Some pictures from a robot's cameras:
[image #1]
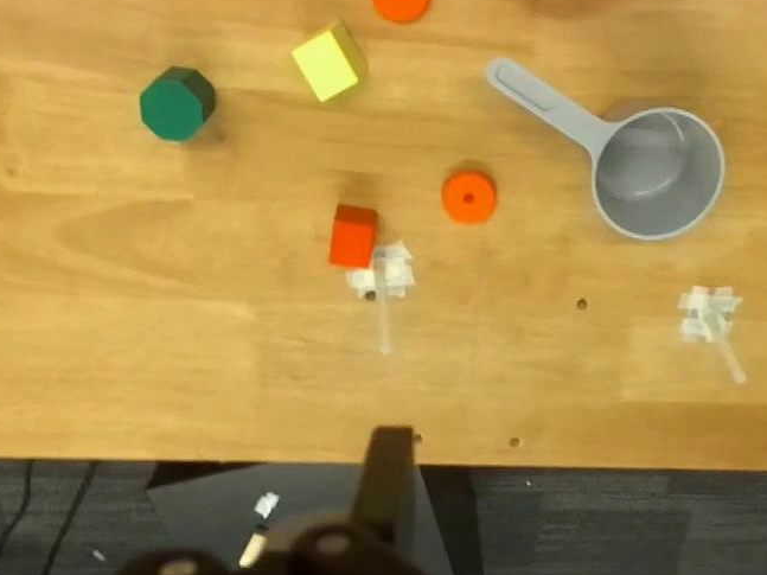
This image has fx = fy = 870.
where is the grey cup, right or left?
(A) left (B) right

B

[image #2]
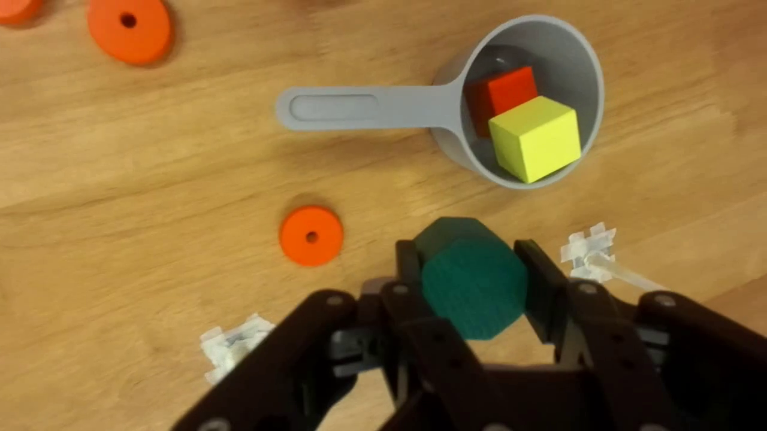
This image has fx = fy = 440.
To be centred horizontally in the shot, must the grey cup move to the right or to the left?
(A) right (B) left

B

